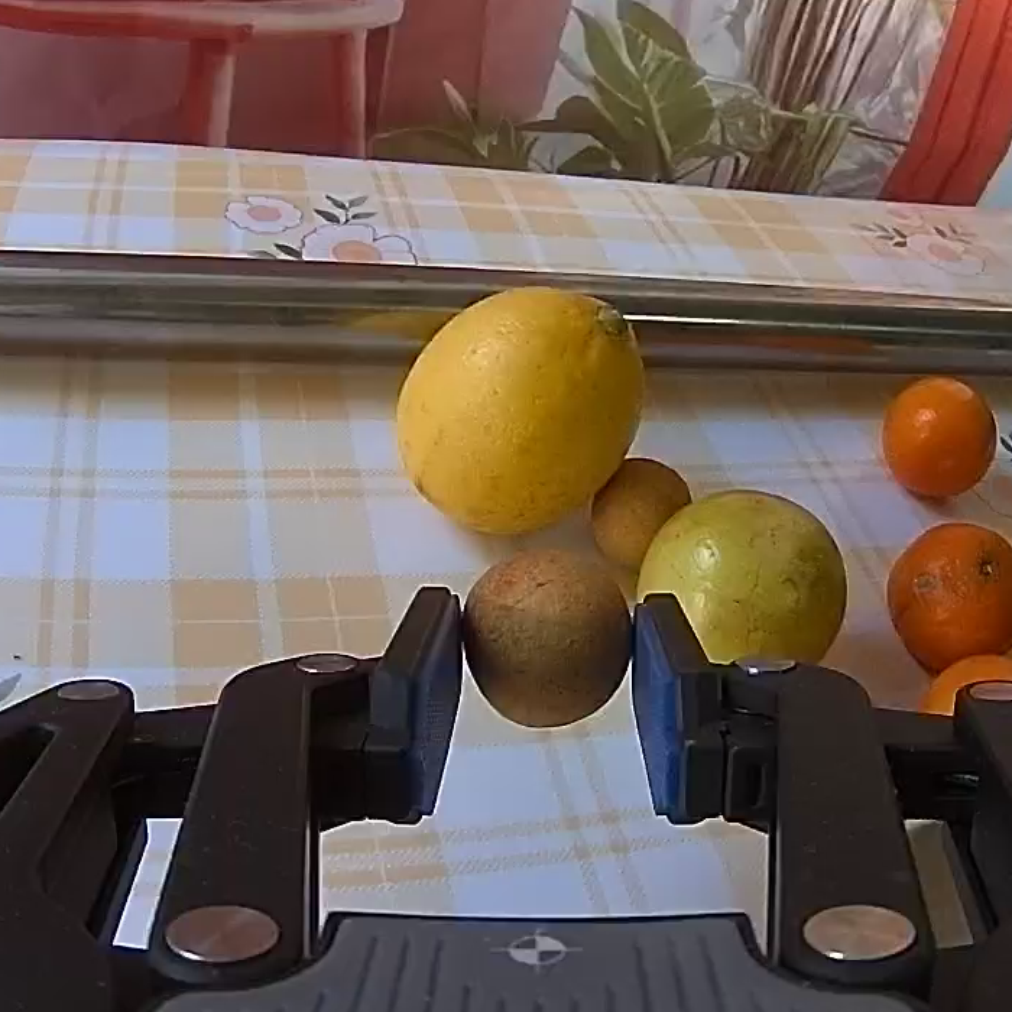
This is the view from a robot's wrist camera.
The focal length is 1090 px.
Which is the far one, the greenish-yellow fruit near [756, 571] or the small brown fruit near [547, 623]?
the greenish-yellow fruit
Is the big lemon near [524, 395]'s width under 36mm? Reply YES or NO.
NO
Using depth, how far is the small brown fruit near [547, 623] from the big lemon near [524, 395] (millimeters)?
103mm
